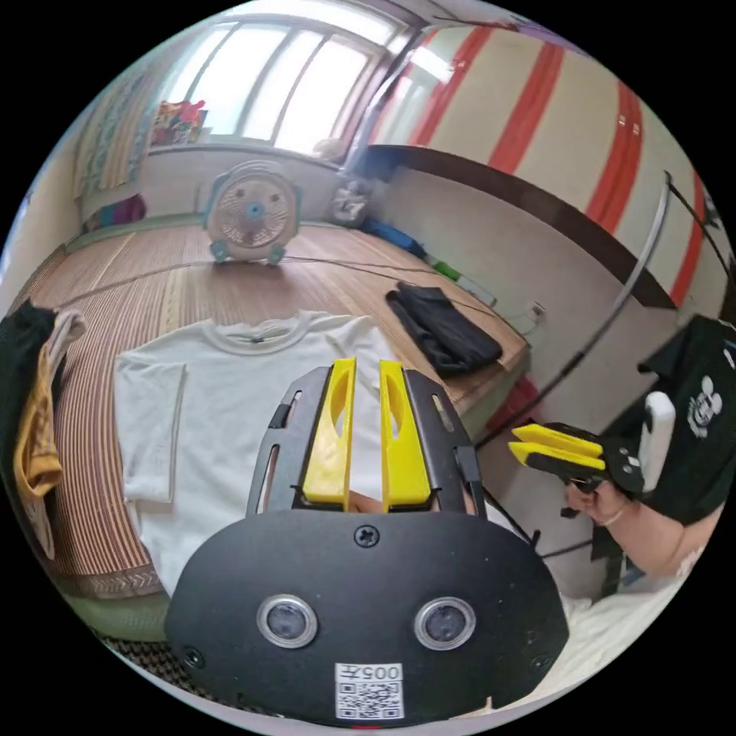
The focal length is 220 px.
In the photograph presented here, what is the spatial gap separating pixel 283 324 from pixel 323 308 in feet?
0.456

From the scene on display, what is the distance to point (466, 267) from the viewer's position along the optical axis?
51.94 inches

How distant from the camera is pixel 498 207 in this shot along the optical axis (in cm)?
100.0

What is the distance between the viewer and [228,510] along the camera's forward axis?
18.1 cm

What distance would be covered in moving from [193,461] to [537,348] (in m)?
1.603

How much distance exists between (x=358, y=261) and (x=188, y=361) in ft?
2.649

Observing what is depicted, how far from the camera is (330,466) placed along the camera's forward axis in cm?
7.0

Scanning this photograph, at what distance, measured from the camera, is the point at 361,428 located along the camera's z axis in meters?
0.331

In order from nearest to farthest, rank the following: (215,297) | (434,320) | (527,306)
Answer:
1. (215,297)
2. (434,320)
3. (527,306)

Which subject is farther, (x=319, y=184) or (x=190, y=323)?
(x=319, y=184)

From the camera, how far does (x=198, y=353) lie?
29.1 centimetres

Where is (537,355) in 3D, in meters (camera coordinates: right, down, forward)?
(1.062, -0.115, 1.139)

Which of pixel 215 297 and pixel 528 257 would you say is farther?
pixel 528 257

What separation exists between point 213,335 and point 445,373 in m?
0.485

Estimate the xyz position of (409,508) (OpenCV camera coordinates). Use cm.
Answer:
(1.3, 4.4, 6.2)

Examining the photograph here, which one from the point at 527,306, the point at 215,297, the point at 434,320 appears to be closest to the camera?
the point at 215,297

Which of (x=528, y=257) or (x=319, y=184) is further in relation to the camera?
(x=319, y=184)

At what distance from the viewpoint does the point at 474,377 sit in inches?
21.38

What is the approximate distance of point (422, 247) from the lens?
1.401 metres

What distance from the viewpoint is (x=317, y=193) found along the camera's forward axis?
128.4 cm

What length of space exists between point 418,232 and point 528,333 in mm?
1095

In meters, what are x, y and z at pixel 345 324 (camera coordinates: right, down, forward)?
(-0.060, -0.115, 0.499)

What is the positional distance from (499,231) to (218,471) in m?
1.685
